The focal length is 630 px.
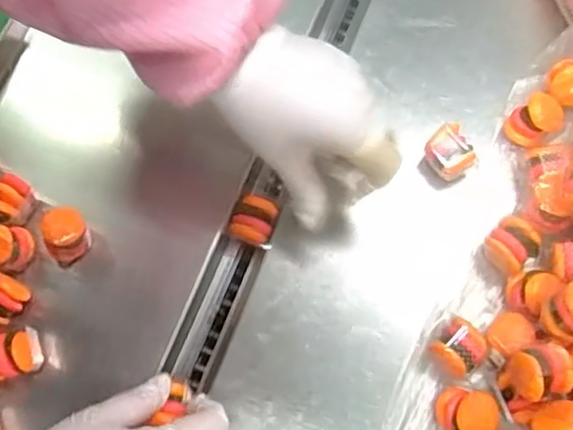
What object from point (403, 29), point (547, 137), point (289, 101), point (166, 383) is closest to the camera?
point (289, 101)

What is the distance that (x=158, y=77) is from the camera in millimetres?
358

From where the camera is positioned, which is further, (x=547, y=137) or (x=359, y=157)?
(x=547, y=137)

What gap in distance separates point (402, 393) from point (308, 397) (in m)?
0.061

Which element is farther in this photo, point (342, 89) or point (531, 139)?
point (531, 139)

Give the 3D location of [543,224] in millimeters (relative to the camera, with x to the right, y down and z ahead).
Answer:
(168, 6, 408)

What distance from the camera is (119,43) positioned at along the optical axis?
1.119 ft

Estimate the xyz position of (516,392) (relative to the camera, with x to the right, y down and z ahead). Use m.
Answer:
(0.135, 0.104, 0.367)

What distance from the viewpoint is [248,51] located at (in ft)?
1.118

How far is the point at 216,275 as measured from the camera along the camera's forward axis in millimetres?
448

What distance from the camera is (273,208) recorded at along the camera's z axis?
1.475ft

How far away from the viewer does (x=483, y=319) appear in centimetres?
41.5

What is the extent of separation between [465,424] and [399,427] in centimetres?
4.3

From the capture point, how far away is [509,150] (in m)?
0.448

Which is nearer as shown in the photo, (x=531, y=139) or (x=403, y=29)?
(x=531, y=139)

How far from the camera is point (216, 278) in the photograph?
449mm

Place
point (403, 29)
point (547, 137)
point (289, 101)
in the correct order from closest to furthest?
point (289, 101) → point (547, 137) → point (403, 29)

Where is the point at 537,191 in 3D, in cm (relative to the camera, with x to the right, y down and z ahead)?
(16.6, -1.6, 41.2)

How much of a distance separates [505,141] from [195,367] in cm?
27.6

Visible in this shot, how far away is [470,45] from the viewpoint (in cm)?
48.4

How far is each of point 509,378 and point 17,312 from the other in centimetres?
32.5

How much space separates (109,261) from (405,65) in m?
0.265

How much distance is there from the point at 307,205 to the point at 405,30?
189mm
